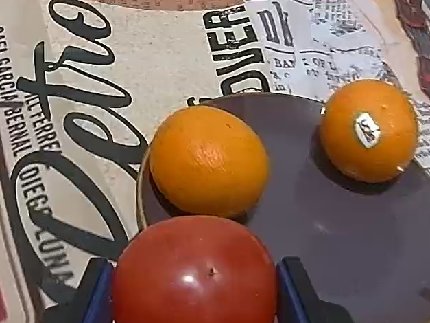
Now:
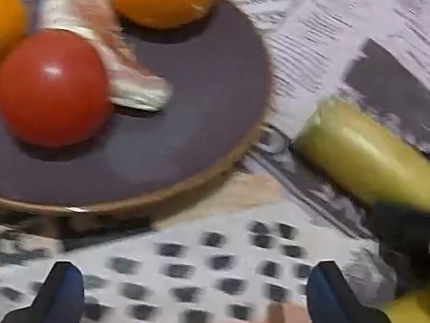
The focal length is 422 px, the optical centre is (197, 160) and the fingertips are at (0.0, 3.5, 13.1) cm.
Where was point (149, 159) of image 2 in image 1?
[377, 310]
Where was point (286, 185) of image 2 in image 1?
out of view
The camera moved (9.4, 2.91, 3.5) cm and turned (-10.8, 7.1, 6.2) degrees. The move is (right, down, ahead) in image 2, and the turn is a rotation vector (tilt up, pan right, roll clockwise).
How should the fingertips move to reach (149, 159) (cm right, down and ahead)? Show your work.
In image 1: (377, 310)
Lens distortion: too large to triangulate
Estimated depth ≈ 18.5 cm
Right of the camera = (x - centre x) × depth / focal length = (149 - 197) × 18.5 / 422 = -2.1 cm
Down from the camera = (y - centre y) × depth / focal length = (159 - 160) × 18.5 / 422 = 0.0 cm
From the fingertips = (right, down, depth) - fingertips = (-2.1, 0.0, 18.5) - (0.0, 3.5, 13.1) = (-2.1, -3.5, 5.4) cm
Between the fingers? no
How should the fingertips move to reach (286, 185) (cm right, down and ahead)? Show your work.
In image 1: out of view, so can't triangulate
Estimated depth ≈ 19.9 cm
Right of the camera = (x - centre x) × depth / focal length = (286 - 197) × 19.9 / 422 = 4.2 cm
Down from the camera = (y - centre y) × depth / focal length = (185 - 160) × 19.9 / 422 = 1.2 cm
From the fingertips = (right, down, depth) - fingertips = (4.2, 1.2, 19.9) - (0.0, 3.5, 13.1) = (4.2, -2.3, 6.8) cm
Between the fingers? no
